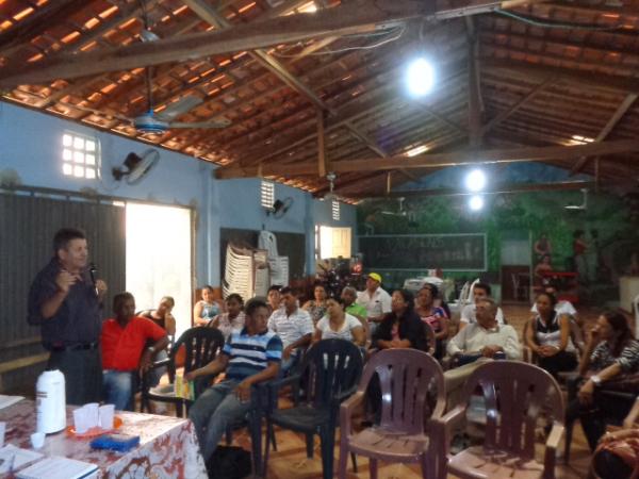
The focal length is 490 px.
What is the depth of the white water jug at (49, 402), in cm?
179.8
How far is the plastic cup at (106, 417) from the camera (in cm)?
184.4
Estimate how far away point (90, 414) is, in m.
1.820
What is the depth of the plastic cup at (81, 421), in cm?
178.3
